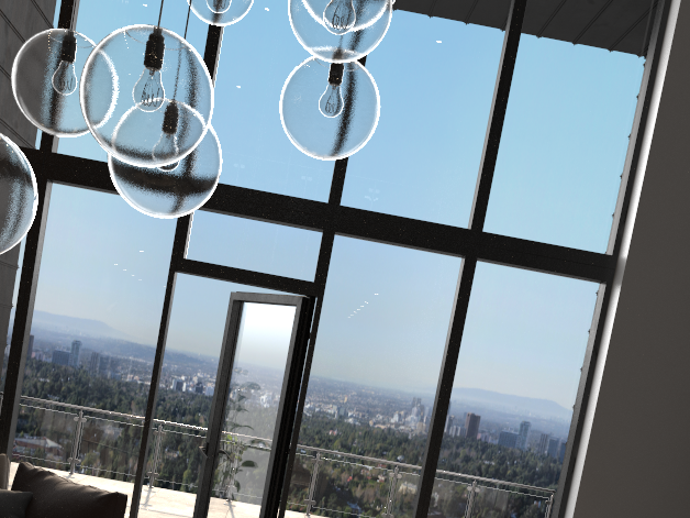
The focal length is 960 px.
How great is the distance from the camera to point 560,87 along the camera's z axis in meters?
6.13

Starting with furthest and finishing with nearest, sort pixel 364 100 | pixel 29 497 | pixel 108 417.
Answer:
pixel 108 417
pixel 29 497
pixel 364 100

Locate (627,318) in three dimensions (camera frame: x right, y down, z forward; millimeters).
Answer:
(1638, 350, 5721)

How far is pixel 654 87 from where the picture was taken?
19.8 ft

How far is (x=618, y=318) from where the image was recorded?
5720 millimetres

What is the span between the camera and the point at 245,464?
19.8 ft

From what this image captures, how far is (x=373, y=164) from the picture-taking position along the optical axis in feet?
19.7

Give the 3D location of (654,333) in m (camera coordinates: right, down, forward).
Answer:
(1.79, 0.44, 5.72)

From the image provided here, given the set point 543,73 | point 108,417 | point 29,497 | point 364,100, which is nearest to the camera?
point 364,100

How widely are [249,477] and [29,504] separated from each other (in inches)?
83.2

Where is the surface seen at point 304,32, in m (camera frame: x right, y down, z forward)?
(-0.07, -0.39, 1.81)

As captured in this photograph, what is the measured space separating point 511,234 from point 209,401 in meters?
17.8

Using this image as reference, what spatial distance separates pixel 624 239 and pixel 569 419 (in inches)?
43.4

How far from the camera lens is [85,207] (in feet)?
19.3

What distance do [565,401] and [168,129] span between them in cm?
463

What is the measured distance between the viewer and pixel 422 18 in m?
6.12

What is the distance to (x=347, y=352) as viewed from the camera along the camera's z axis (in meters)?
5.87

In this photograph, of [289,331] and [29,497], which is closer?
[29,497]

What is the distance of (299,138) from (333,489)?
3.81 meters

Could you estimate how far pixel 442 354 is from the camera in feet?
19.4

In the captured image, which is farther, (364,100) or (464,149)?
(464,149)

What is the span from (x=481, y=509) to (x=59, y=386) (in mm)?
2695

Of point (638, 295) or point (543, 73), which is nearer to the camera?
point (638, 295)
